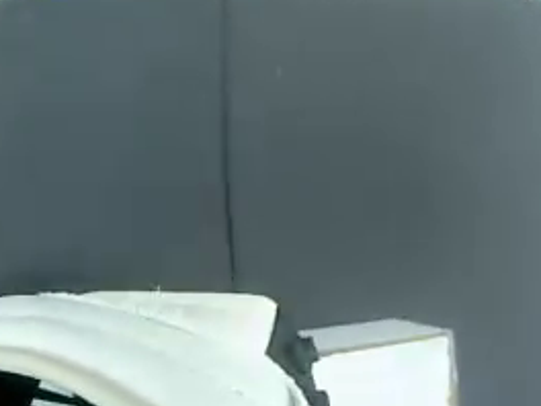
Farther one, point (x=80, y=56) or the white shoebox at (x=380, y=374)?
point (x=80, y=56)

